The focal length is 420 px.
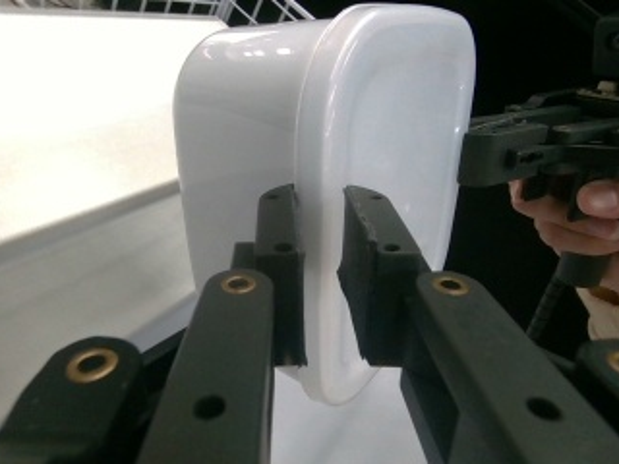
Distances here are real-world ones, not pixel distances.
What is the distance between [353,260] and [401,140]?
97 mm

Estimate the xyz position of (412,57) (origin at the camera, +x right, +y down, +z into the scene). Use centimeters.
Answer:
(3.9, -6.6, 15.9)

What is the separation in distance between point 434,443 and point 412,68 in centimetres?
13.8

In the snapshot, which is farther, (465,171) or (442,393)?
(465,171)

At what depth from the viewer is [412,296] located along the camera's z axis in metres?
0.076

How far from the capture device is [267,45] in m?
0.138

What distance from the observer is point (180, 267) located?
415 millimetres

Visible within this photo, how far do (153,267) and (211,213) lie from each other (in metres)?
0.258

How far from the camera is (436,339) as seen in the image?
65 millimetres

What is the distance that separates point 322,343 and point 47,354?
0.262 m

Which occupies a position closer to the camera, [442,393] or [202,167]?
[442,393]

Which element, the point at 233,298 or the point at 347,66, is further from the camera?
the point at 347,66

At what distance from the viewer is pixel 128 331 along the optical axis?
34.6cm

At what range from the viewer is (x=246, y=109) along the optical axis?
5.43 inches

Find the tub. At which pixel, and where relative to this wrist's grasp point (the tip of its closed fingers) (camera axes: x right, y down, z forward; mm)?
(366, 116), offset (15, -47, 37)

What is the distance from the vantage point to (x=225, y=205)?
164 millimetres

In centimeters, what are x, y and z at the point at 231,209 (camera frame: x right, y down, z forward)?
(-3.1, -0.9, 16.3)

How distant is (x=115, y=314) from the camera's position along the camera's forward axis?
34.9 cm
